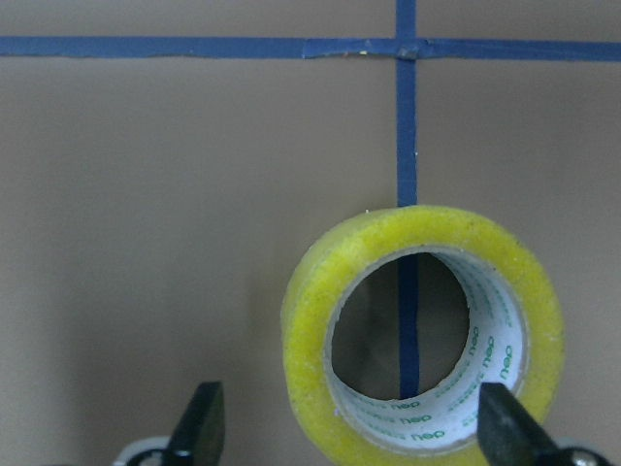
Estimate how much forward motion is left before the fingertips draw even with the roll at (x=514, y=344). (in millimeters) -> About 21 millimeters, forward only.
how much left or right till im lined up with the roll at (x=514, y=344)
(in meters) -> Should be 0.069 meters right.
